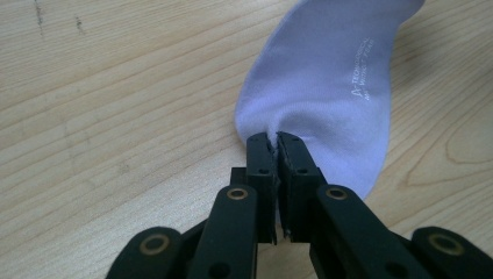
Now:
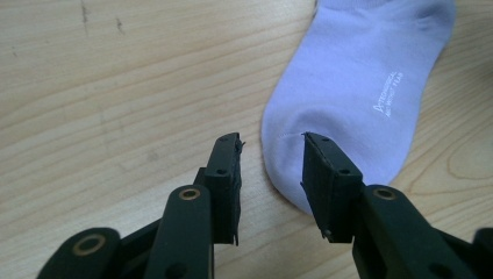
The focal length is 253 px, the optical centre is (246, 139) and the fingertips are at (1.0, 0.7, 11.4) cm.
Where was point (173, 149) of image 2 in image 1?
[146, 158]
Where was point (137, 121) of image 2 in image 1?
[105, 130]
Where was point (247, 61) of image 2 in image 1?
[222, 52]
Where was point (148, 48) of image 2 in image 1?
[112, 47]
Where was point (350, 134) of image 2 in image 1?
[334, 131]
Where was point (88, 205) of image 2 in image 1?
[56, 229]
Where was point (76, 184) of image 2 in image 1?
[40, 206]
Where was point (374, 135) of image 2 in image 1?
[359, 127]
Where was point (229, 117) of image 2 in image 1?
[205, 118]
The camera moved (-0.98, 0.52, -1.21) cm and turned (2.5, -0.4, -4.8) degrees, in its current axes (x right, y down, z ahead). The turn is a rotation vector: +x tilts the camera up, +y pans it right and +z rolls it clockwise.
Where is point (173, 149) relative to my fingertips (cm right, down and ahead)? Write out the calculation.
In image 1: (146, 158)
Lens distortion: small
Corrected for the turn = (146, 158) rotated by (-2.5, 0.4, 4.8) degrees = (146, 161)
Shift in x = 146 - 173 = -27 px
Pixels from centre = 146 - 246 = -100 px
Depth = (focal length * move right - pixels from centre * move ahead) / shift = (253 * (-0.98) - (-100) * (-1.21)) / (-27) = (-247.94 - 121) / (-27) = -368.94 / (-27) = 13.7 cm
Right of the camera = (x - centre x) * depth / focal length = (173 - 246) * 13.7 / 253 = -4.0 cm
Down from the camera = (y - centre y) * depth / focal length = (149 - 139) * 13.7 / 253 = 0.5 cm
Offset = (right, down, depth) - fingertips = (-4.0, 0.5, 13.7) - (1.0, 0.7, 11.4) = (-5.0, -0.2, 2.3) cm
If I closed now, would that point be between the fingertips? no
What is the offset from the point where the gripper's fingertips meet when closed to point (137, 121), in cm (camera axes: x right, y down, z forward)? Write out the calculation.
In image 1: (105, 130)
Lens distortion: small
Corrected for the turn = (105, 130) rotated by (-2.5, 0.4, 4.8) degrees = (108, 129)
Shift in x = 108 - 137 = -29 px
Pixels from centre = 108 - 246 = -138 px
Depth = (focal length * move right - pixels from centre * move ahead) / shift = (253 * (-0.98) - (-138) * (-1.21)) / (-29) = (-247.94 - 166.98) / (-29) = -414.92 / (-29) = 14.3 cm
Right of the camera = (x - centre x) * depth / focal length = (137 - 246) * 14.3 / 253 = -6.2 cm
Down from the camera = (y - centre y) * depth / focal length = (121 - 139) * 14.3 / 253 = -1.0 cm
Offset = (right, down, depth) - fingertips = (-6.2, -1.0, 14.3) - (1.0, 0.7, 11.4) = (-7.2, -1.7, 2.9) cm
If I closed now, would that point be between the fingertips? no
